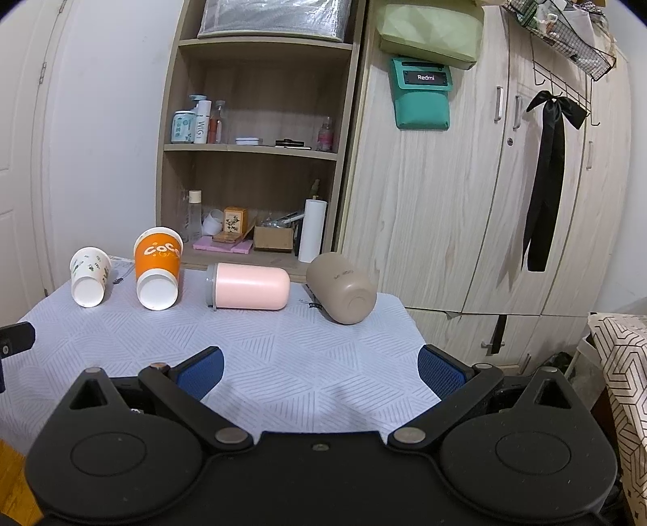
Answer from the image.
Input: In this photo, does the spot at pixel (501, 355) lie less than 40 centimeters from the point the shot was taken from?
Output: No.
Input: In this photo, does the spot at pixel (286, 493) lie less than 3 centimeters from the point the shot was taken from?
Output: No.
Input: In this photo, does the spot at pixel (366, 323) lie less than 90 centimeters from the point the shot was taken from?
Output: Yes.
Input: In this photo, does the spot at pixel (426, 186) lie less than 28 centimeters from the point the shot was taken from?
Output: No.
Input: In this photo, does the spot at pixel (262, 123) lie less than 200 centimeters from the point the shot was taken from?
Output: Yes.
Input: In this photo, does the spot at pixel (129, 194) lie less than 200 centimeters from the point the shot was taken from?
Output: Yes.
